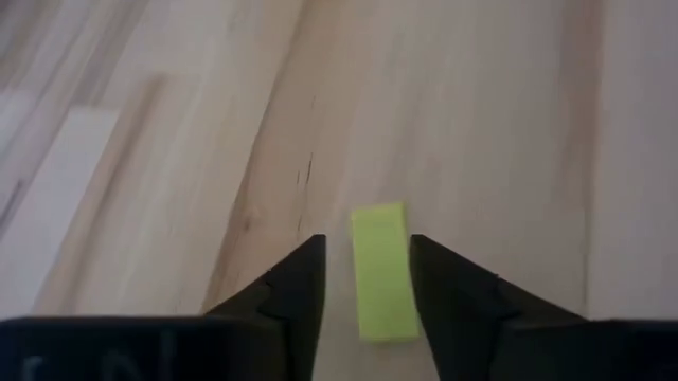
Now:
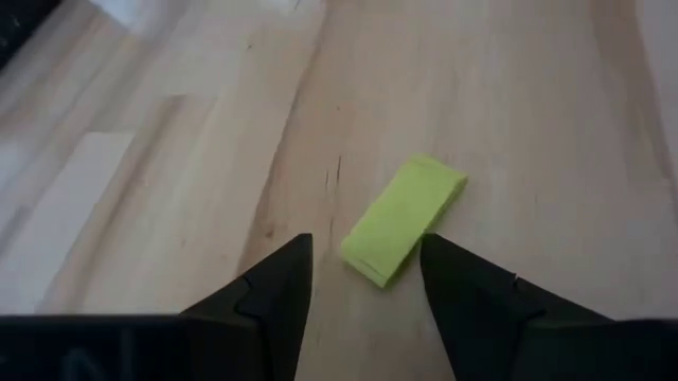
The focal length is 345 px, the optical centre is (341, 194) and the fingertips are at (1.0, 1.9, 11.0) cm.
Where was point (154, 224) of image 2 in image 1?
[142, 212]
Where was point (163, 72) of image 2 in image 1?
[145, 44]
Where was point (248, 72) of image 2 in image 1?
[229, 54]
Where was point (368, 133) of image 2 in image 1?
[337, 135]
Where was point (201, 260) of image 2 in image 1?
[186, 249]
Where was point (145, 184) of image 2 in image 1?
[132, 169]
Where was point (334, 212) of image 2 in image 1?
[303, 210]
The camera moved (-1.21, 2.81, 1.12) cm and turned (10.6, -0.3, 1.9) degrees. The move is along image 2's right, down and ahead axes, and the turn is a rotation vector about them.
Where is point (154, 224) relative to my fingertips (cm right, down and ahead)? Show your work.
Match in image 1: (142, 212)
Lens distortion: small
Without the rotation = (142, 212) rotated by (-10.6, 0.3, -1.9) degrees = (140, 284)
Shift in y = 284 − 224 = 60 px
Pixels from centre = 284 − 194 = 90 px
Depth = (focal length × move down − pixels from centre × move ahead) / shift = (345 × 2.81 − 90 × 1.12) / 60 = (969.45 − 100.8) / 60 = 868.65 / 60 = 14.5 cm
Right of the camera = (x − centre x) × depth / focal length = (154 − 341) × 14.5 / 345 = -7.9 cm
Down from the camera = (y − centre y) × depth / focal length = (224 − 194) × 14.5 / 345 = 1.3 cm
From the fingertips = (right, down, depth) − fingertips = (-7.9, 1.3, 14.5) − (1.0, 1.9, 11.0) = (-8.9, -0.6, 3.5) cm
Between the fingers? no
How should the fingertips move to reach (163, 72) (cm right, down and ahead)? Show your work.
Match in image 1: (145, 44)
Lens distortion: small
Without the rotation = (145, 44) rotated by (-10.6, 0.3, -1.9) degrees = (155, 121)
Shift in y = 121 − 72 = 49 px
Pixels from centre = 121 − 194 = -73 px
Depth = (focal length × move down − pixels from centre × move ahead) / shift = (345 × 2.81 − (-73) × 1.12) / 49 = (969.45 − (-81.76)) / 49 = 1051.21 / 49 = 21.5 cm
Right of the camera = (x − centre x) × depth / focal length = (163 − 341) × 21.5 / 345 = -11.1 cm
Down from the camera = (y − centre y) × depth / focal length = (72 − 194) × 21.5 / 345 = -7.6 cm
From the fingertips = (right, down, depth) − fingertips = (-11.1, -7.6, 21.5) − (1.0, 1.9, 11.0) = (-12.1, -9.5, 10.5) cm
Between the fingers? no
